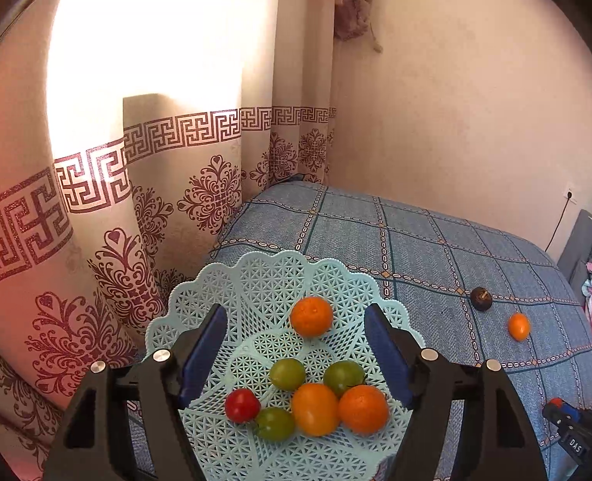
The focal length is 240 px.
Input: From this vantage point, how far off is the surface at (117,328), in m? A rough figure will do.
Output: That's 0.15 metres.
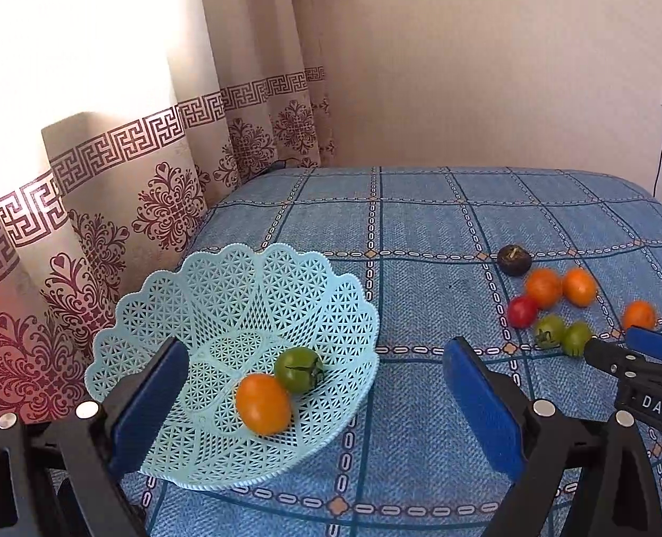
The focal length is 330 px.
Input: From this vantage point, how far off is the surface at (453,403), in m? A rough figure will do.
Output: That's 0.21 metres.
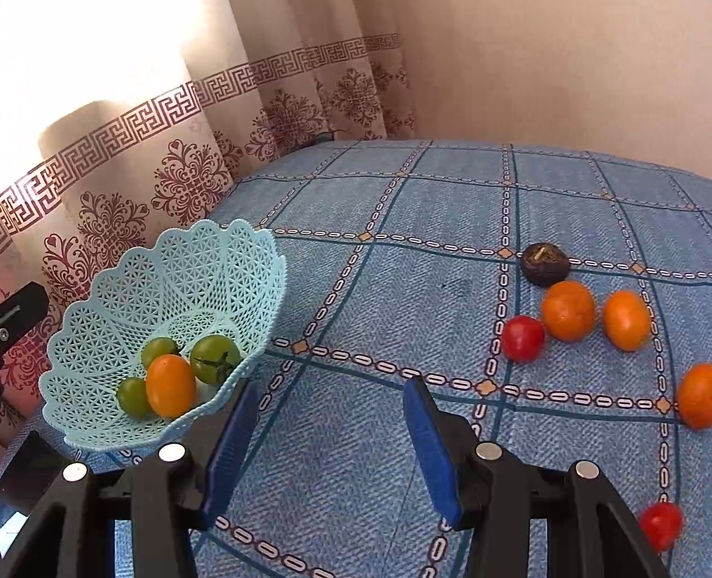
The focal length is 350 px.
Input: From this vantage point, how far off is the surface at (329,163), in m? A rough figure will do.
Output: That's 0.48 metres.
